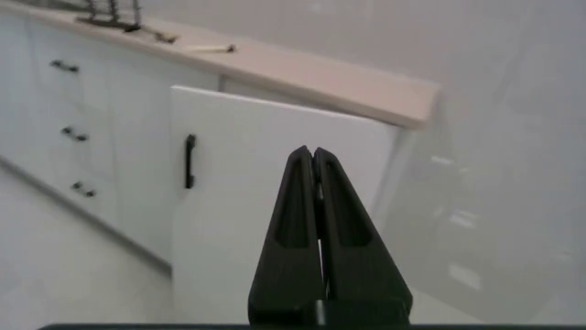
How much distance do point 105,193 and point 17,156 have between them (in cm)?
78.0

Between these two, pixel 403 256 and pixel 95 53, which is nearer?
pixel 95 53

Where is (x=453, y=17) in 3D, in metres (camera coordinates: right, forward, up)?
(0.491, 0.929, 0.462)

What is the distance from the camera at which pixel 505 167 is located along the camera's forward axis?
0.980 metres

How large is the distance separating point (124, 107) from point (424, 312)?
1.253 meters

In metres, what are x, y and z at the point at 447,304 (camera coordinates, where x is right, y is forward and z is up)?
(0.598, 1.187, -0.538)

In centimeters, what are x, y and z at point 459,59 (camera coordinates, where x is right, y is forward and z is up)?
(52.0, 95.3, 34.3)

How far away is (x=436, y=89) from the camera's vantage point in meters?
1.004

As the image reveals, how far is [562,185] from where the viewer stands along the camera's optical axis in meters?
0.925

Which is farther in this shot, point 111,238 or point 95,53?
point 111,238

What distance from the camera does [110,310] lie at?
924 mm

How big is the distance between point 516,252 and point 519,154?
13.78 inches

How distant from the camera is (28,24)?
103.9 centimetres

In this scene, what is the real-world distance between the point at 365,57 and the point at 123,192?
3.162 ft

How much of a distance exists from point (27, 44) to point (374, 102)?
4.171 feet

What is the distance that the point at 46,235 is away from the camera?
1.147 metres

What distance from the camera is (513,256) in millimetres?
1050

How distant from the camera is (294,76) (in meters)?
0.680

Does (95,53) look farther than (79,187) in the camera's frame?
No

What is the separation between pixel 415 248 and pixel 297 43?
0.941 metres

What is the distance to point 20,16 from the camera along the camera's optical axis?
104.8 centimetres
